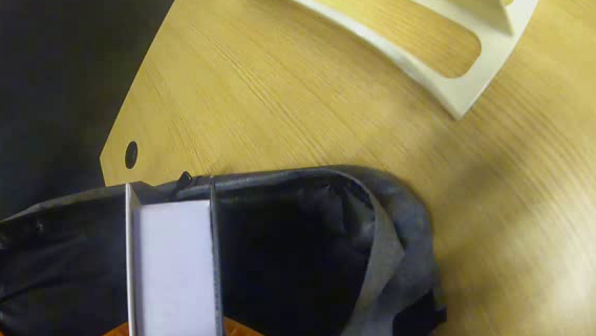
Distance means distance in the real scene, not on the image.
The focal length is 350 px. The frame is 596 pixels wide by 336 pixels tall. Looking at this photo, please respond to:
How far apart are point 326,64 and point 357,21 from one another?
0.194ft

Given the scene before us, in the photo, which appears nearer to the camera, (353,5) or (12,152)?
(353,5)

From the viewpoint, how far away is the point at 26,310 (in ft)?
0.452

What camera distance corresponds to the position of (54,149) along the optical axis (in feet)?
1.878

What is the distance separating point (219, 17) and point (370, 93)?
0.278 meters

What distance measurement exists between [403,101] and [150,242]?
9.14 inches

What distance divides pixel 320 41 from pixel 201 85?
20.3 centimetres

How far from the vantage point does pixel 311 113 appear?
327mm

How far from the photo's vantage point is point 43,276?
15.5cm

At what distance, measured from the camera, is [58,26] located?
1.321 ft

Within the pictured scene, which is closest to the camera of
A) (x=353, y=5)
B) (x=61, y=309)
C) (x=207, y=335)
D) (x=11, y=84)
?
(x=207, y=335)

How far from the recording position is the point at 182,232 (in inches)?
4.93

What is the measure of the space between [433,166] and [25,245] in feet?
0.966

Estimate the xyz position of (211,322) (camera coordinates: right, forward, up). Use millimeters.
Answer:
(-28, 112, -66)

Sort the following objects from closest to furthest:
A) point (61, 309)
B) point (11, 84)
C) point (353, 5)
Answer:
1. point (61, 309)
2. point (353, 5)
3. point (11, 84)

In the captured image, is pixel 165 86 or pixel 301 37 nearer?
pixel 301 37

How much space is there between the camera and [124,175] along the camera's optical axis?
0.585 meters

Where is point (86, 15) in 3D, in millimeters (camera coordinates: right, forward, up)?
(-318, 425, 303)

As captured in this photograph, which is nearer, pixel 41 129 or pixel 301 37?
pixel 301 37

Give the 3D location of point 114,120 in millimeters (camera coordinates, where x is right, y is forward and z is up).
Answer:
(-383, 635, 123)

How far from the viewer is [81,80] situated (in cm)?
51.7

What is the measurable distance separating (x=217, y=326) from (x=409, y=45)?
27.4 centimetres

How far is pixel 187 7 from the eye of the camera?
49.3 centimetres
